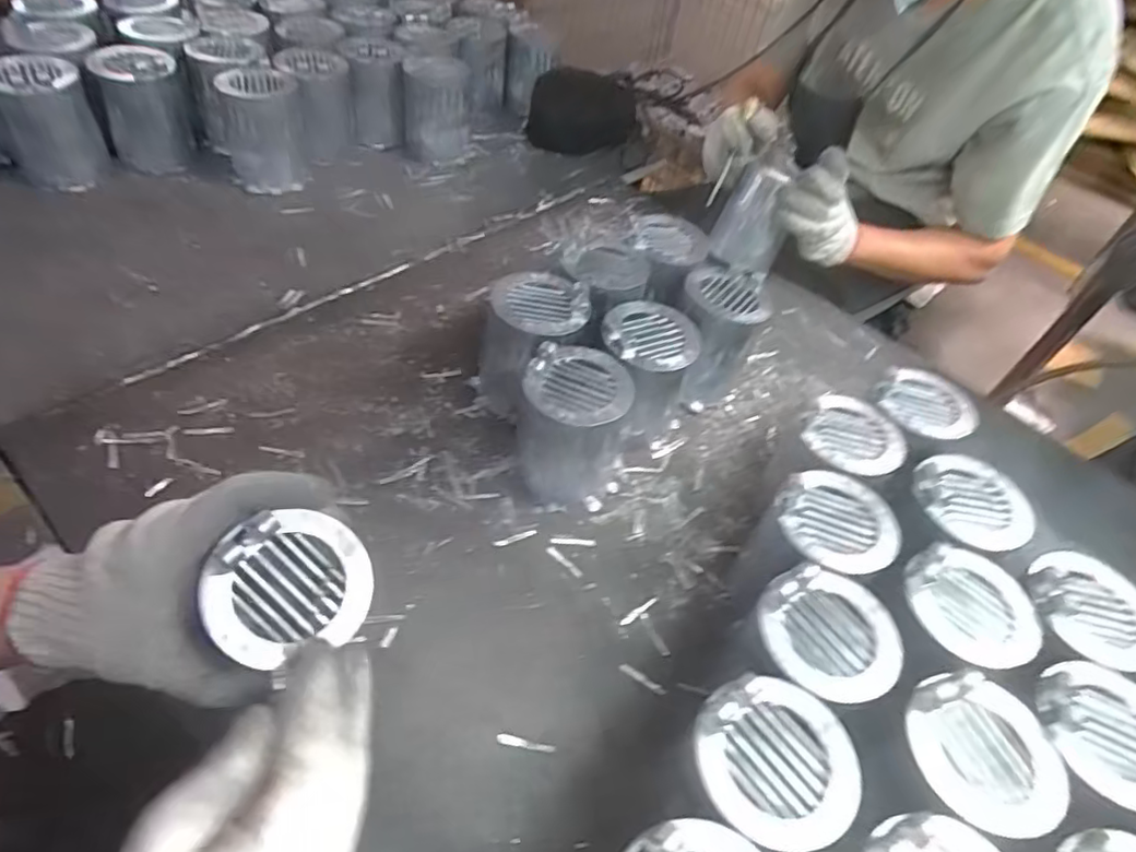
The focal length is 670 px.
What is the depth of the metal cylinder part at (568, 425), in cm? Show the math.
Opposite edges: (567, 345), (567, 506)
Actual span ≈ 13.8 cm
Span in the image = 506 − 345 = 161 px
Distance = focal length × actual span ÷ span in the image = 670 × 13.8 ÷ 161 = 57.4 cm
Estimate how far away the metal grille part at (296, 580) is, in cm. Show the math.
Opposite edges: (196, 590), (373, 590)
Actual span ≈ 9.7 cm
Span in the image = 373 − 196 = 177 px
Distance = focal length × actual span ÷ span in the image = 670 × 9.7 ÷ 177 = 36.7 cm
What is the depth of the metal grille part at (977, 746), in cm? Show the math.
Opposite edges: (936, 675), (1035, 839)
Actual span ≈ 11.1 cm
Span in the image = √((1035 − 936)² + (839 − 675)²) = 192 px
Distance = focal length × actual span ÷ span in the image = 670 × 11.1 ÷ 192 = 38.7 cm
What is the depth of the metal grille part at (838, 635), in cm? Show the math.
Opposite edges: (762, 593), (898, 678)
Actual span ≈ 10.2 cm
Span in the image = √((898 − 762)² + (678 − 593)²) = 160 px
Distance = focal length × actual span ÷ span in the image = 670 × 10.2 ÷ 160 = 42.7 cm
